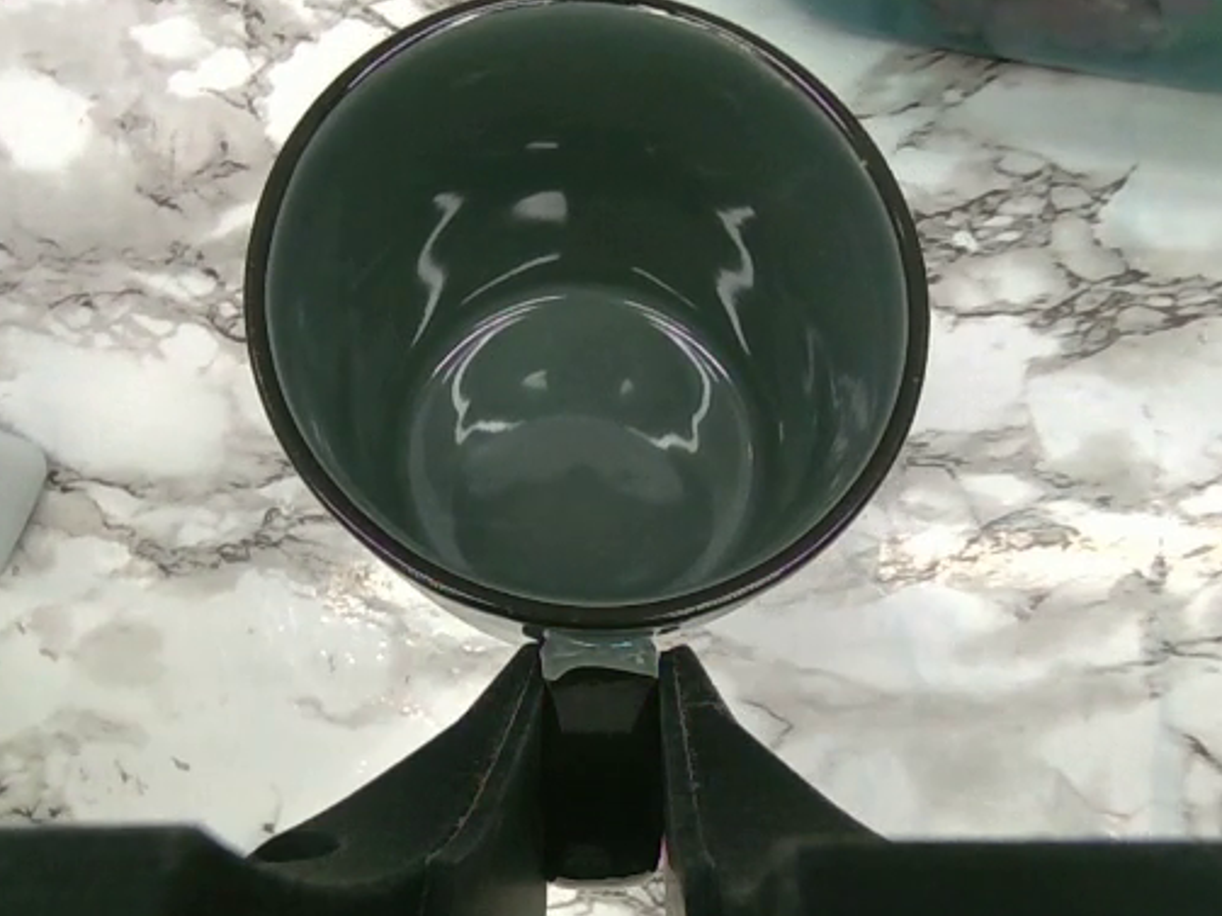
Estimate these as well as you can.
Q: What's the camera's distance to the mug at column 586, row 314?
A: approx. 0.174 metres
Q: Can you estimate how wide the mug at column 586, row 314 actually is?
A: approx. 0.092 metres
